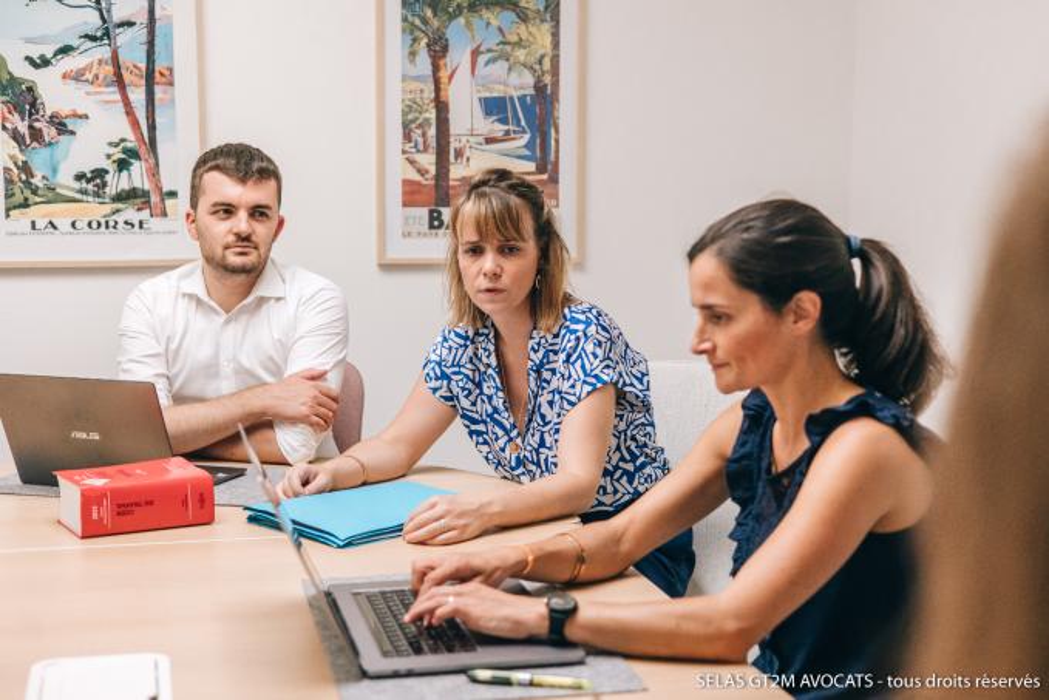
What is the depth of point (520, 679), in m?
1.186
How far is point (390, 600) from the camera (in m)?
1.266
